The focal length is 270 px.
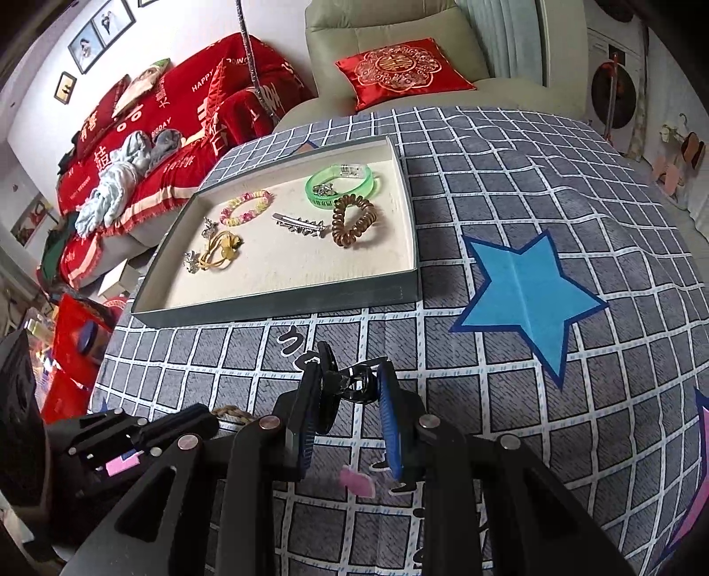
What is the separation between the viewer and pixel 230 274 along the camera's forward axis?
0.26 meters

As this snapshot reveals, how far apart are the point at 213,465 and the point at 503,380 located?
15.7 centimetres

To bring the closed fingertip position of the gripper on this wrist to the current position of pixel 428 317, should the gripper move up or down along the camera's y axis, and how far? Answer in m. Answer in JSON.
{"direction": "up", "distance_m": 0.026}

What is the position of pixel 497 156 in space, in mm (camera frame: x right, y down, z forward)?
(182, -177, 257)

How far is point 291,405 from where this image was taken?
92 millimetres

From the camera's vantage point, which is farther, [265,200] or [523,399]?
[265,200]

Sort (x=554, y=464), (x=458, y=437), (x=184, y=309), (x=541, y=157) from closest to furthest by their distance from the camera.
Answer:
(x=458, y=437)
(x=554, y=464)
(x=184, y=309)
(x=541, y=157)

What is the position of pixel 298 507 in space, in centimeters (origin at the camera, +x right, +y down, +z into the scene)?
(-3.0, 12.6, 13.2)

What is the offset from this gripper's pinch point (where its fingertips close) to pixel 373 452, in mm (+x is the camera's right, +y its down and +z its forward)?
(15, 51, 13)

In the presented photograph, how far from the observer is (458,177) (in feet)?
0.83

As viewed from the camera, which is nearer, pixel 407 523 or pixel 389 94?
pixel 407 523

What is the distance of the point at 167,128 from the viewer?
1132mm

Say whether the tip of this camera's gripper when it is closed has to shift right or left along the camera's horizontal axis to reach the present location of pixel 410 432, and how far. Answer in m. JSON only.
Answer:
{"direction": "right", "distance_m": 0.018}

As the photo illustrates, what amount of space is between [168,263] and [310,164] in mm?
219

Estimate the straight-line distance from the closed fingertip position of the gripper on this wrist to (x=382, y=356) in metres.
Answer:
0.05

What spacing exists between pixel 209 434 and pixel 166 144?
1.65 m

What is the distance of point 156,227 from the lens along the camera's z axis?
1109 mm

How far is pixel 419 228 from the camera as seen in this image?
22.5cm

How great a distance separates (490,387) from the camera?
144mm

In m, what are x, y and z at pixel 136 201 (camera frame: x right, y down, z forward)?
(-1.032, -0.498, 0.974)

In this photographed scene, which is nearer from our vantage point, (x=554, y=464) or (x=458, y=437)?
(x=458, y=437)

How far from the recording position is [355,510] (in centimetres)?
12.5

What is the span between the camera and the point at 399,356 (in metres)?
0.17

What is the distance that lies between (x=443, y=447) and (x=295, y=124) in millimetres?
818

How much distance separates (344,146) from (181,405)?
0.32 metres

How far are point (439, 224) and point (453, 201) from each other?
0.122 feet

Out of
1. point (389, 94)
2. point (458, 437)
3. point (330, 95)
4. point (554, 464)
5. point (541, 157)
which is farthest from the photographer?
point (330, 95)
